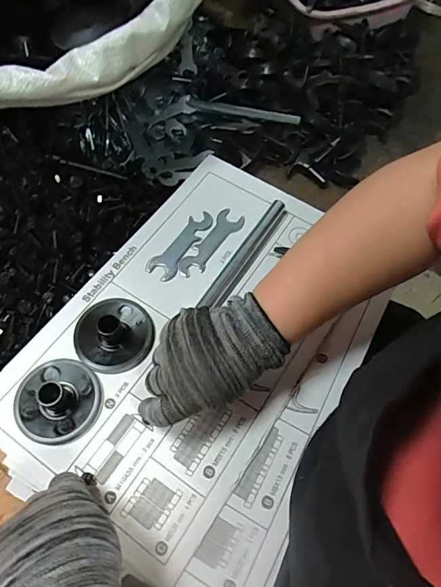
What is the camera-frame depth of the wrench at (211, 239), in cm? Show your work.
Opposite edges: (242, 216), (188, 277)
True size across the view ≈ 8.6 cm
Size in pixels = √((242 - 188)² + (277 - 216)²) = 81 px
Focal length ≈ 410 px
Distance = focal length · true size / size in pixels = 410 · 8.6 / 81 = 43.5 cm
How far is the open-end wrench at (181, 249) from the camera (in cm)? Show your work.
Opposite edges: (206, 212), (149, 273)
True size across the view ≈ 8.8 cm
Size in pixels = √((206 - 149)² + (273 - 212)²) = 83 px
Distance = focal length · true size / size in pixels = 410 · 8.8 / 83 = 43.5 cm
